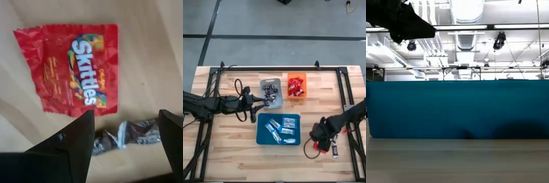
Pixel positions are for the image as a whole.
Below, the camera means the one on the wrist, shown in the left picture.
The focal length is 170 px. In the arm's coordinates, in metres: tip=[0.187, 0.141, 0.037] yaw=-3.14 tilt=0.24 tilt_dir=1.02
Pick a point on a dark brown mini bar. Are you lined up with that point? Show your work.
Dark brown mini bar: at (130, 132)
Going straight down, the gripper lands at: (133, 81)
Offset right in the picture ≈ 0.001 m
Offset up in the picture ≈ -0.047 m
Picture right, in the arm's axes = (cos(yaw), sin(yaw)) = (cos(-3.14), sin(-3.14)) = (-1.000, -0.002)
Picture up, in the arm's axes = (-sin(yaw), cos(yaw)) = (0.002, -1.000)
Move = offset right × picture right + offset up × picture up = 0.001 × (-1.000, -0.002) + (-0.047) × (0.002, -1.000) = (-0.001, 0.047) m
Target = tip + move = (0.187, 0.141) + (-0.001, 0.047) = (0.186, 0.188) m
Distance to move = √((-0.001)² + 0.047²) = 0.047 m
Lined up (within 0.02 m)? 0.047 ≥ 0.02, so no
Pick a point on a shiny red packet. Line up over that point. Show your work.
Shiny red packet: at (72, 68)
Going straight down, the gripper lands at: (133, 81)
Offset right in the picture ≈ -0.049 m
Offset up in the picture ≈ 0.018 m
Picture right, in the arm's axes = (cos(yaw), sin(yaw)) = (cos(-3.14), sin(-3.14)) = (-1.000, -0.002)
Picture up, in the arm's axes = (-sin(yaw), cos(yaw)) = (0.002, -1.000)
Move = offset right × picture right + offset up × picture up = -0.049 × (-1.000, -0.002) + 0.018 × (0.002, -1.000) = (0.049, -0.018) m
Target = tip + move = (0.187, 0.141) + (0.049, -0.018) = (0.236, 0.123) m
Distance to move = √(0.049² + (-0.018)²) = 0.052 m
Lined up to begin with (within 0.02 m)? 0.052 ≥ 0.02, so no
